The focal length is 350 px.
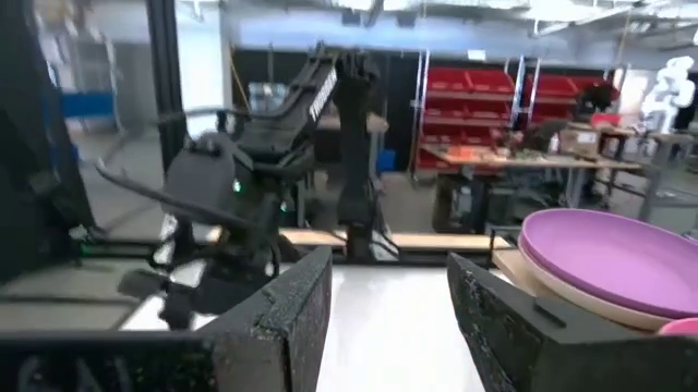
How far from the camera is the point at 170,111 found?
1.975ft

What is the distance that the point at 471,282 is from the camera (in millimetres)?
87

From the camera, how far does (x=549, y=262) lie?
33.3 cm

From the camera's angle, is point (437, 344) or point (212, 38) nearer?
point (437, 344)

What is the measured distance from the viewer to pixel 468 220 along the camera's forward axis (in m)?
2.79

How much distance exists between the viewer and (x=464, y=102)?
3.82 metres

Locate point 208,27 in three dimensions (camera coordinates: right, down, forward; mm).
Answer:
(-1705, -2039, 4213)

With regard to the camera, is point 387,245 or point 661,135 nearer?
point 387,245

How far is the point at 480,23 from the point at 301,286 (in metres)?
4.91

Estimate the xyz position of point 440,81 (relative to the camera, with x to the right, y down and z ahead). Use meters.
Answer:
(0.957, -1.248, 3.781)

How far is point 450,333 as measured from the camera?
51.0 centimetres

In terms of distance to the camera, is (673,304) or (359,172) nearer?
(673,304)

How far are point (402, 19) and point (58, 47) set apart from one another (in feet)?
11.70

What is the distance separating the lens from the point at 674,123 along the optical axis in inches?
104.23

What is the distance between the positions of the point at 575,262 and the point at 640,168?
3253mm

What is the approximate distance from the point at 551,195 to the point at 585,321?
405.2 cm

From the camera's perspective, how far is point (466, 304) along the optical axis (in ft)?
0.30
